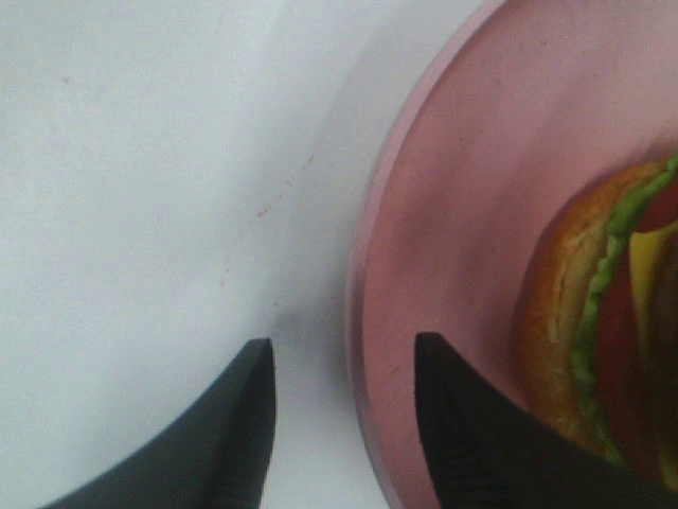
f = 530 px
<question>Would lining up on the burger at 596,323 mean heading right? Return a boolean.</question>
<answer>true</answer>
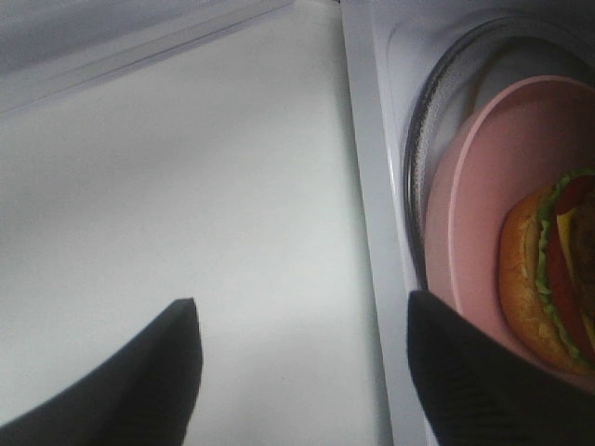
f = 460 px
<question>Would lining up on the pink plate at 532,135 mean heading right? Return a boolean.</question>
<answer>true</answer>
